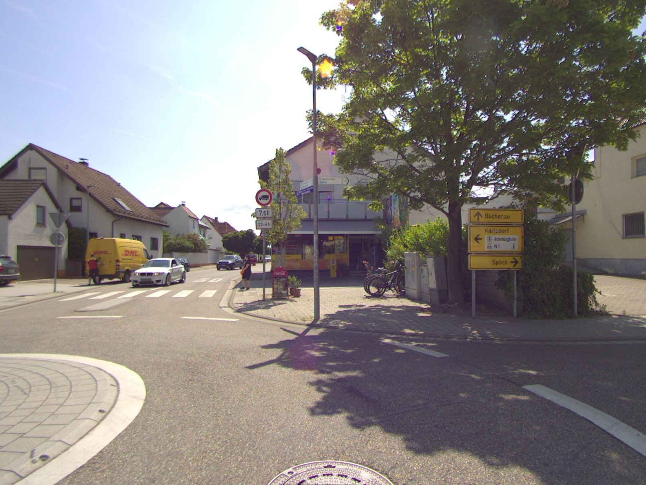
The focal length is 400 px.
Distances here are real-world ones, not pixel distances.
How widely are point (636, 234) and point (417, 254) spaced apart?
15.5 meters

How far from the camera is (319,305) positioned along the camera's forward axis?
37.8 ft

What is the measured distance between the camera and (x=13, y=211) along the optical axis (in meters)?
23.8

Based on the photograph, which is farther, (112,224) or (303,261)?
(112,224)

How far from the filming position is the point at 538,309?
971cm

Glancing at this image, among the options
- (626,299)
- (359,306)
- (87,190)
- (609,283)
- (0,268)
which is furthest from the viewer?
(87,190)

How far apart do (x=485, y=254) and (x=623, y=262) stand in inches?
594

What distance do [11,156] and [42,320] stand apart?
3018 centimetres

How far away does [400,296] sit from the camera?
13118mm

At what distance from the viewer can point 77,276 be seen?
2777 centimetres

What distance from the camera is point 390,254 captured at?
57.3 ft

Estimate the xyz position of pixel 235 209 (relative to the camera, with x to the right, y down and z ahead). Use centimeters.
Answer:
(-299, -109, 1368)

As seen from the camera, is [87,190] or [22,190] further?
[87,190]

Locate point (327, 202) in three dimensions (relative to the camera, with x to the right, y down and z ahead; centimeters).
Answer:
(25, -229, 2391)

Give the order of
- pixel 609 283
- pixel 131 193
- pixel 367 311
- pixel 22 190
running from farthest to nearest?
pixel 131 193
pixel 22 190
pixel 609 283
pixel 367 311

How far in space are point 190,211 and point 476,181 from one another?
5060 cm

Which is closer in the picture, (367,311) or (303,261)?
(367,311)

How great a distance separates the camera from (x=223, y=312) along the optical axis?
1023 centimetres

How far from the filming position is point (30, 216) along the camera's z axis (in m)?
25.2

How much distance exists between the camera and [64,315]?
9520 millimetres

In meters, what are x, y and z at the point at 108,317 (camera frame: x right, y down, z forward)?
(-5.04, 1.69, 9.36)

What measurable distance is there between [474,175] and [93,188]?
32.3m

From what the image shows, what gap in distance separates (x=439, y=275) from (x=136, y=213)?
33.0 metres
